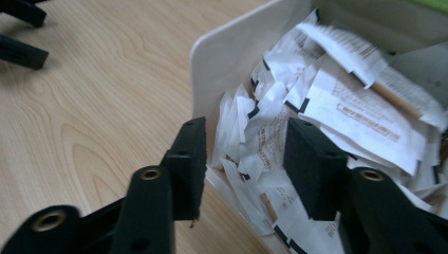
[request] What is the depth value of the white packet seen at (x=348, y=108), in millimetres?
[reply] about 121mm
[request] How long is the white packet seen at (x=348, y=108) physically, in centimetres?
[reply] about 6.6cm
